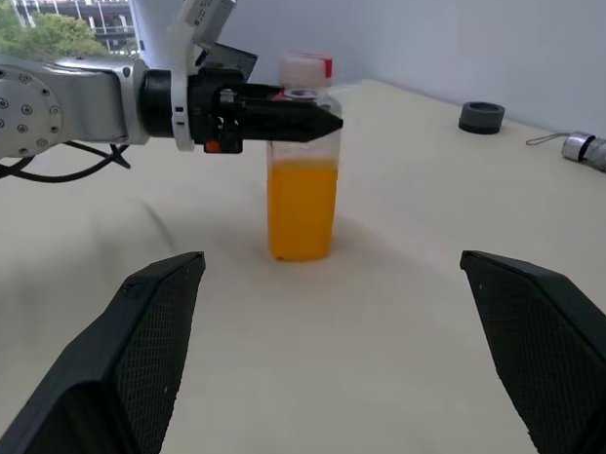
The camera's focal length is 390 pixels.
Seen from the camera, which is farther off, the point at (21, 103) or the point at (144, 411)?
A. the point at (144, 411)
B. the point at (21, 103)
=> B. the point at (21, 103)
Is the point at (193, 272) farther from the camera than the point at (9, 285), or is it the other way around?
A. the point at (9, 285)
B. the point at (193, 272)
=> A. the point at (9, 285)
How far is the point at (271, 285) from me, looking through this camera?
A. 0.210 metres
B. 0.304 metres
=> B. 0.304 metres
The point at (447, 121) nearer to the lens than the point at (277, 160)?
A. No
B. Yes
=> A. No
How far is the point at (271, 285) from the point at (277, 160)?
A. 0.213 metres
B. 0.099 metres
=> B. 0.099 metres
